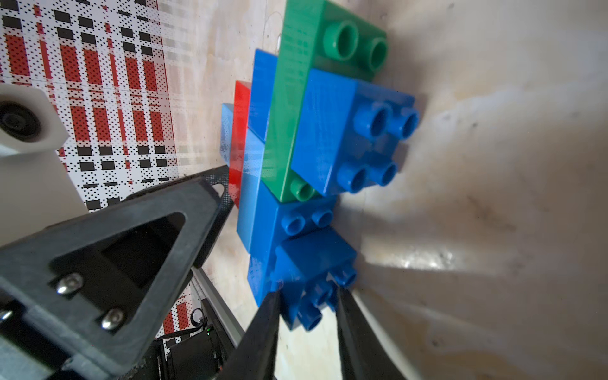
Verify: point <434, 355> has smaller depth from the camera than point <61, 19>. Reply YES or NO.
YES
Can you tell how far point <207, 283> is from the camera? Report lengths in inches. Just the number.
15.5
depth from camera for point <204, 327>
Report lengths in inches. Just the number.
13.8
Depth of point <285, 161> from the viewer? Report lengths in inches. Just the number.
3.1
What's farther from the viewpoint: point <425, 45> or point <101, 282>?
point <101, 282>
